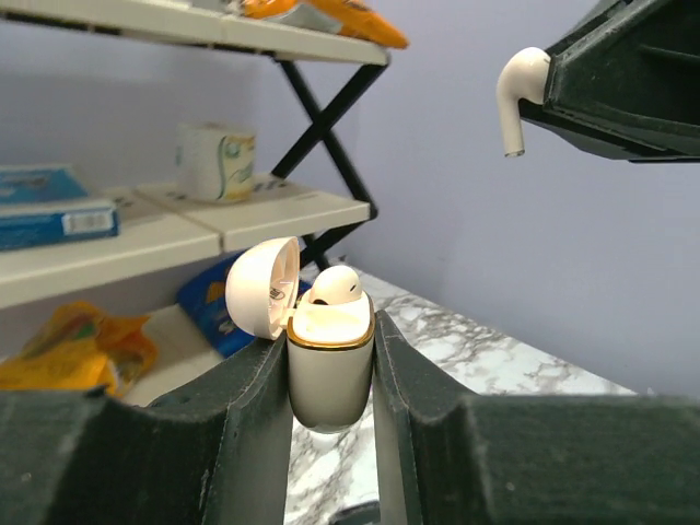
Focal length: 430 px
depth from camera for the point at (684, 455)
[A] 46 mm [B] 31 mm
[B]
whats closer to the camera the point at (38, 376) or the point at (607, 172)
[A] the point at (607, 172) [B] the point at (38, 376)
[B]
How far does the camera sit from the point at (223, 301)?
[A] 680 mm [B] 1280 mm
[A]
Depth of the point at (21, 311) from the viewer?
[A] 970 mm [B] 556 mm [C] 182 mm [D] 318 mm
[B]
how far past the point at (312, 106) is the point at (509, 298), depth-wise
[A] 141 mm [B] 70 mm
[A]
What is the true 3D distance from the point at (223, 301) to the point at (607, 172)?
[A] 72 mm [B] 148 mm [C] 304 mm [D] 624 mm
[D]
